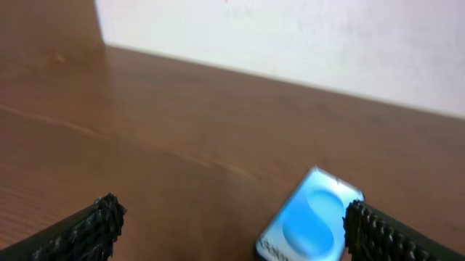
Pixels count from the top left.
Do we move right or left to line up with the phone?
right

camera to the phone distance pls
0.249 m

how far is the phone off the gripper line vertically in the hand cam
0.138 m down

